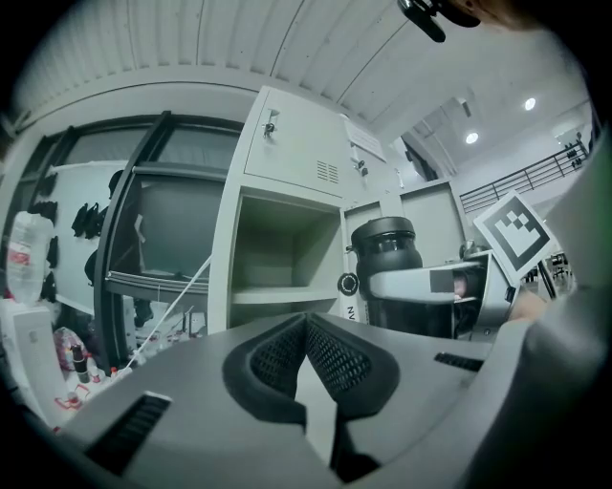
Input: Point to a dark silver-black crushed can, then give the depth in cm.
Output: not in the image
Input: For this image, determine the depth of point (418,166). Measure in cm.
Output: 309.4 cm
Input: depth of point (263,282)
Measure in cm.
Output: 64.0 cm
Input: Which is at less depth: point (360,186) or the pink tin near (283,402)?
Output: pink tin not visible
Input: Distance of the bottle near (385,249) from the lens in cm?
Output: 14.3 cm
